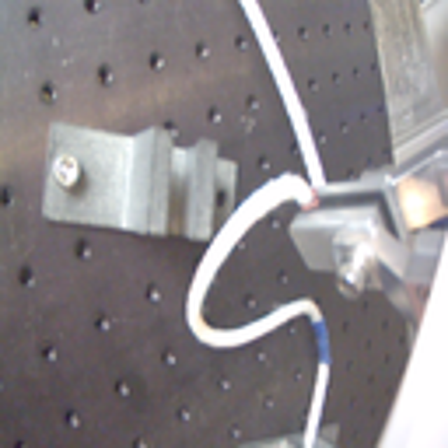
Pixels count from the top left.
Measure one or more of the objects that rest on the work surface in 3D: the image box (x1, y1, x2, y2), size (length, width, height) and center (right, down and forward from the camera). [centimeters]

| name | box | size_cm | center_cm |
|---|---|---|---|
| gray metal bracket | [42, 122, 238, 242] | [8.5, 2.9, 2.8] | [-2.5, -1.1, 14.2] |

